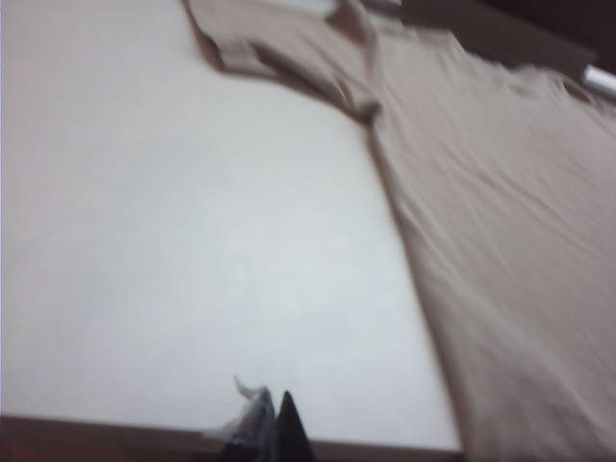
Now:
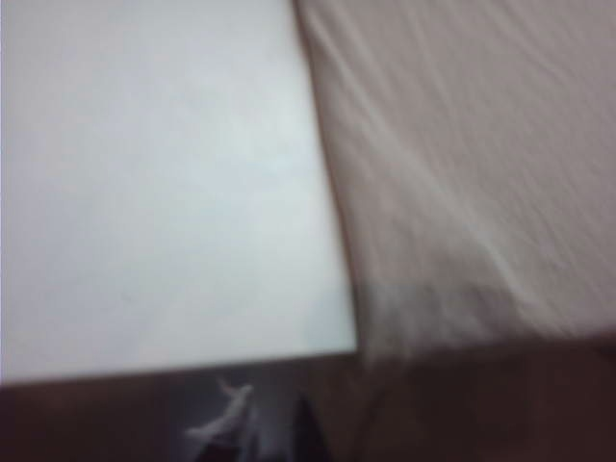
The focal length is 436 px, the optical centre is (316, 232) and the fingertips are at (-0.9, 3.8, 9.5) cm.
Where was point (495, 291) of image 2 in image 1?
[572, 414]
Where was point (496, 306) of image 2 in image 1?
[575, 427]
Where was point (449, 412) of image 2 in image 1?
out of view
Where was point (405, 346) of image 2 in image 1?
[502, 452]
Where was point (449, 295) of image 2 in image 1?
[533, 411]
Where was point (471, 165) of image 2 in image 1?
[533, 313]
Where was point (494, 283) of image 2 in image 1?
[570, 407]
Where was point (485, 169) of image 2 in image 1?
[546, 318]
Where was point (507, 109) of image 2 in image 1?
[556, 274]
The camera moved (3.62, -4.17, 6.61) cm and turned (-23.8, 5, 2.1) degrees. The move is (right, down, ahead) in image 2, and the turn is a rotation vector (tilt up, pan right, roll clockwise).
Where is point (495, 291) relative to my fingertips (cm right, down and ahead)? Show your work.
Match in image 1: (572, 414)
Lens distortion: small
Without the rotation = (572, 414) rotated by (23.8, -5, -2.1) degrees = (510, 212)
Parallax in y = 212 - 291 = -79 px
Pixels from centre = 212 - 232 = -20 px
Depth = (focal length * move down - pixels from centre * move ahead) / parallax = (436 * (-4.17) - (-20) * 6.61) / (-79) = (-1818.12 - (-132.2)) / (-79) = -1685.92 / (-79) = 21.3 cm
Right of the camera = (x - centre x) * depth / focal length = (495 - 316) * 21.3 / 436 = 8.7 cm
Down from the camera = (y - centre y) * depth / focal length = (291 - 232) * 21.3 / 436 = 2.9 cm
Offset = (right, down, depth) - fingertips = (8.7, 2.9, 21.3) - (-0.9, 3.8, 9.5) = (9.6, -0.9, 11.8) cm
Is that point where the fingertips would close? no
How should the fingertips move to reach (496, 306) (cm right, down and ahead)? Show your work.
Match in image 1: (575, 427)
Lens distortion: small
Without the rotation = (575, 427) rotated by (23.8, -5, -2.1) degrees = (510, 223)
Parallax in y = 223 - 306 = -83 px
Pixels from centre = 223 - 232 = -9 px
Depth = (focal length * move down - pixels from centre * move ahead) / parallax = (436 * (-4.17) - (-9) * 6.61) / (-83) = (-1818.12 - (-59.49)) / (-83) = -1758.63 / (-83) = 21.2 cm
Right of the camera = (x - centre x) * depth / focal length = (496 - 316) * 21.2 / 436 = 8.8 cm
Down from the camera = (y - centre y) * depth / focal length = (306 - 232) * 21.2 / 436 = 3.6 cm
Offset = (right, down, depth) - fingertips = (8.8, 3.6, 21.2) - (-0.9, 3.8, 9.5) = (9.7, -0.2, 11.7) cm
Is that point where the fingertips would close? no
